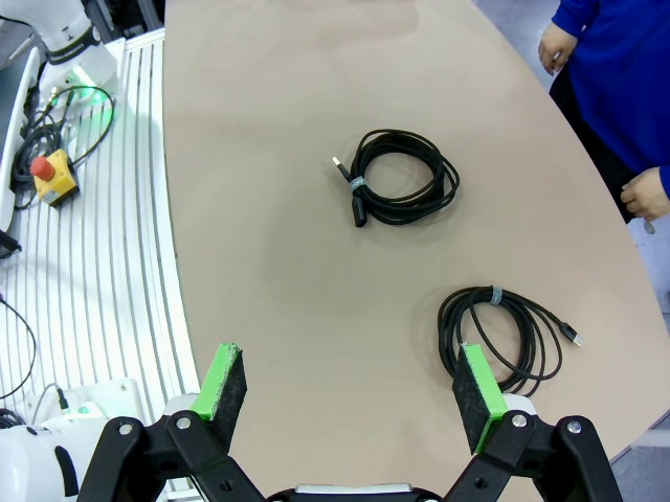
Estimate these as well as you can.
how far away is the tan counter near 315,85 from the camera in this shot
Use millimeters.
503 mm
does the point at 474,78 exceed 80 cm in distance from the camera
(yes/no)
no
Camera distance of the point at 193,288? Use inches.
15.7 in
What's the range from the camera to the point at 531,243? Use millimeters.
425 mm
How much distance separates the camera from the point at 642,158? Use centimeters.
52.5 cm
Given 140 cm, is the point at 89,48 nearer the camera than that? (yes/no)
yes
